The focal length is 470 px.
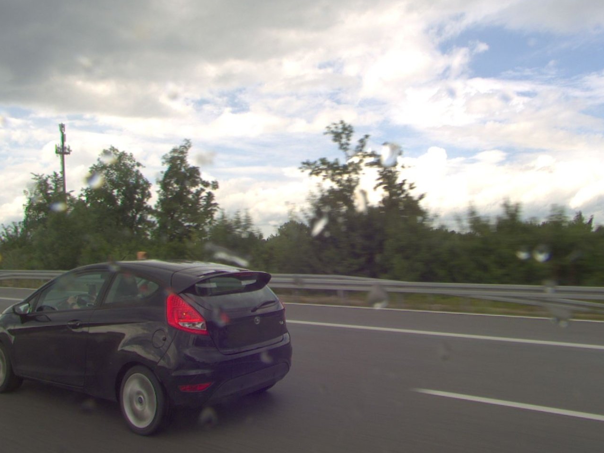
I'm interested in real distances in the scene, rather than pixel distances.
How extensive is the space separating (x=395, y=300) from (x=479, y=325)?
310 inches

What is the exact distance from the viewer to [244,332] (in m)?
3.23

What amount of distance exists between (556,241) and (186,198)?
31.3m

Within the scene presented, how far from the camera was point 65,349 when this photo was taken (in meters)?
4.52

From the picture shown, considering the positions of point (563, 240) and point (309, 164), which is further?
point (309, 164)

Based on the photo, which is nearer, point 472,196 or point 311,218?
point 472,196

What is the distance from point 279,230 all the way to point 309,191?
101 inches

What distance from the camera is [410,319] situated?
1116cm

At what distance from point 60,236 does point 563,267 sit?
32375 mm

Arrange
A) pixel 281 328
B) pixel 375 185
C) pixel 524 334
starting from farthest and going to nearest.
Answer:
1. pixel 375 185
2. pixel 524 334
3. pixel 281 328

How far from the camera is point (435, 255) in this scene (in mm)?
19549

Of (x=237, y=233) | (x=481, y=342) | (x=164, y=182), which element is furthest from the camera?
(x=164, y=182)

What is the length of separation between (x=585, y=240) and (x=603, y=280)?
2.41 meters

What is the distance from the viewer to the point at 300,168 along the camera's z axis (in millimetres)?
31118

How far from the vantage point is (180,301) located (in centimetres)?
386

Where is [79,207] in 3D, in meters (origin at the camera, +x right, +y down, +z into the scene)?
(-16.82, -1.34, 35.96)

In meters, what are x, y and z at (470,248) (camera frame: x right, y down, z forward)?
(6.60, 0.83, 18.02)

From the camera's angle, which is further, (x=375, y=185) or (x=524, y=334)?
(x=375, y=185)

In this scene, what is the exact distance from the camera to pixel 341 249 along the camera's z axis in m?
20.5

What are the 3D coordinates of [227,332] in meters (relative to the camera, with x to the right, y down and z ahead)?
(-0.54, 0.75, 3.40)

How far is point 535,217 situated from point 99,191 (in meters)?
43.8

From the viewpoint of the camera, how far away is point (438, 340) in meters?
8.16

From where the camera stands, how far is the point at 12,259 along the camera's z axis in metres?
36.2
